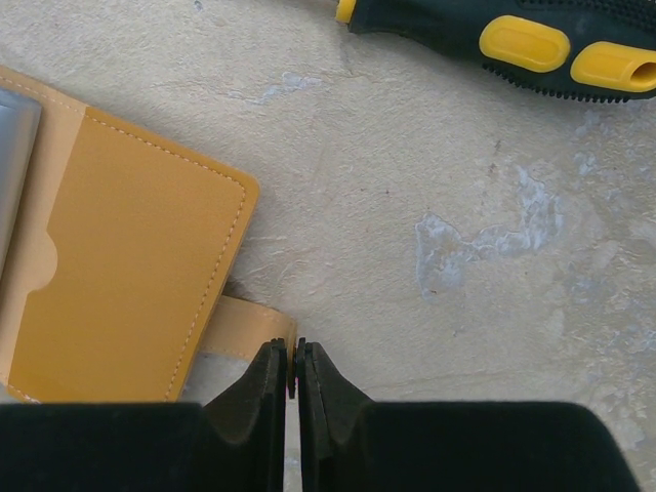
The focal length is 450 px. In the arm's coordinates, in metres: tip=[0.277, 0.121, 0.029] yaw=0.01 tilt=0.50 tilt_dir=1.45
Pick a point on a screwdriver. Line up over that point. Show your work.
Screwdriver: pixel (585, 50)
Going straight down, the gripper lands at: (290, 305)
Gap right in the picture ≈ 0.080 m
Gap up in the picture ≈ 0.085 m
Picture right, in the arm's axes = (cos(yaw), sin(yaw)) = (cos(0.01), sin(0.01)) = (1.000, 0.010)
Picture up, in the arm's axes = (-sin(yaw), cos(yaw)) = (-0.010, 1.000)
Move = gap right × picture right + gap up × picture up = 0.080 × (1.000, 0.010) + 0.085 × (-0.010, 1.000) = (0.079, 0.086) m
Target = tip + move = (0.277, 0.121) + (0.079, 0.086) = (0.356, 0.207) m
Length of the move = √(0.079² + 0.086²) = 0.117 m
Lined up already (within 0.02 m)? 0.117 ≥ 0.02, so no
